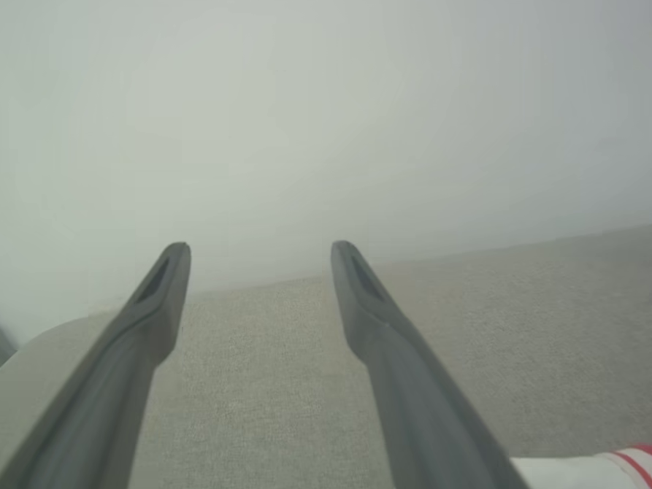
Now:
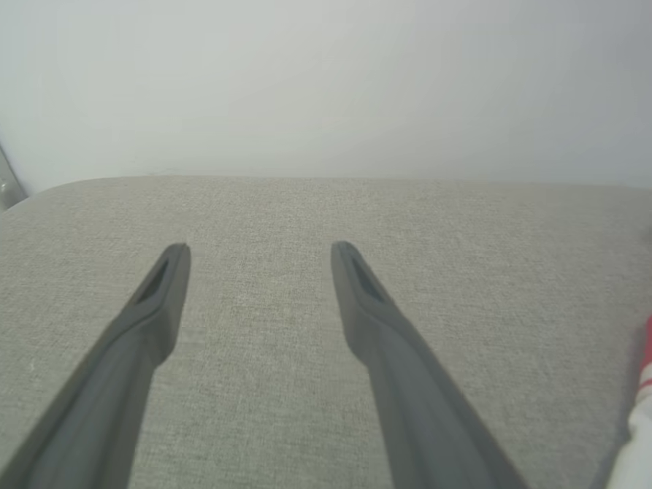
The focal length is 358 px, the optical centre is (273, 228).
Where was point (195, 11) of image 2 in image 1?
[153, 163]
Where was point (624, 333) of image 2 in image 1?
[505, 371]
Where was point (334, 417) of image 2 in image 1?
[313, 481]
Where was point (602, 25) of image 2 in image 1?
[463, 128]
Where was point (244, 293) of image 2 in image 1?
[232, 399]
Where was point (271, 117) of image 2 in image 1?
[229, 234]
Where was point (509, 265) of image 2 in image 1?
[423, 334]
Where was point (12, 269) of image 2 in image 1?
[32, 418]
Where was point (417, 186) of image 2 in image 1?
hidden
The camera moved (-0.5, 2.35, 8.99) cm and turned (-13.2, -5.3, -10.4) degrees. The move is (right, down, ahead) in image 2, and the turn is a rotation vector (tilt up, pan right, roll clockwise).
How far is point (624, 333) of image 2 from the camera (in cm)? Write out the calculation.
In image 1: (505, 371)
Lens distortion: too large to triangulate
Estimated depth ~ 18.7 cm
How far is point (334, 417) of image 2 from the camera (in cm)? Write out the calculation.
In image 1: (313, 481)
Lens distortion: too large to triangulate
Estimated depth ~ 16.4 cm
